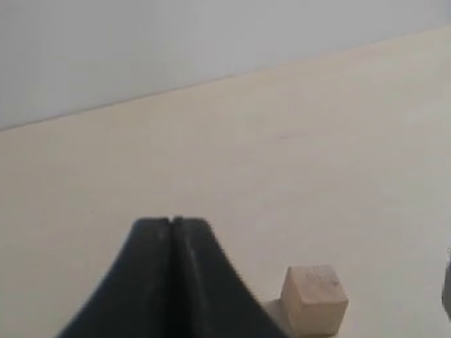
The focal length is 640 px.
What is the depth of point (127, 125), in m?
0.74
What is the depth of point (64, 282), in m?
0.55
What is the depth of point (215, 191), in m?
0.66
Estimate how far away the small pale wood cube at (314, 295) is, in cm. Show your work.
Actual size ≈ 5.3 cm
Edge pixels: (314, 266), (314, 334)
Size in the image = 334 - 266 = 68 px
Depth = focal length × actual size / size in the image = 640 × 5.3 / 68 = 49.9 cm
